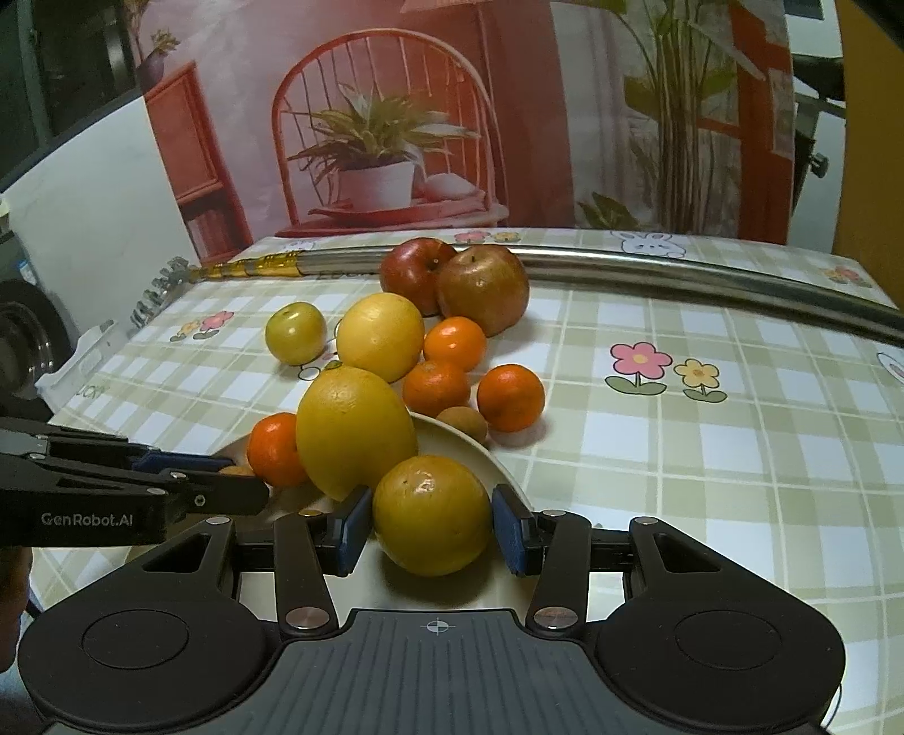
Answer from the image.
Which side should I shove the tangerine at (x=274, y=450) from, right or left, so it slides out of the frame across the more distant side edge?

Left

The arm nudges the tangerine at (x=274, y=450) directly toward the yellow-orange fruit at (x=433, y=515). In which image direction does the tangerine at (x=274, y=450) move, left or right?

Right

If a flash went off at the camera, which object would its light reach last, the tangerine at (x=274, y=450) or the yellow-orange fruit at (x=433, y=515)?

The tangerine

